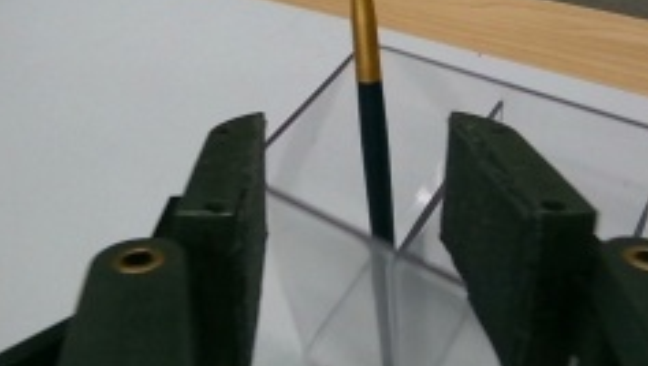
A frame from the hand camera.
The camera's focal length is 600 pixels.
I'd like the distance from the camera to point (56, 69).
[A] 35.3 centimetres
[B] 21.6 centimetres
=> A
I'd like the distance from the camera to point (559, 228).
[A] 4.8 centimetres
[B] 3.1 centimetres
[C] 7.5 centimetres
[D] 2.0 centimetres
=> C
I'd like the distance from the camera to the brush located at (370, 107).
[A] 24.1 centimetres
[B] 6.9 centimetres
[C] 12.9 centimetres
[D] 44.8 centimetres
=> C
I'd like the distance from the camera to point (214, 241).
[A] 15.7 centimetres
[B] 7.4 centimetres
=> B
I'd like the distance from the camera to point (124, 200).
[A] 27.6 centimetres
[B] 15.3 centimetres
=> A
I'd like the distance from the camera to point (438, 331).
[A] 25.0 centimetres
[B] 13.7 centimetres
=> B
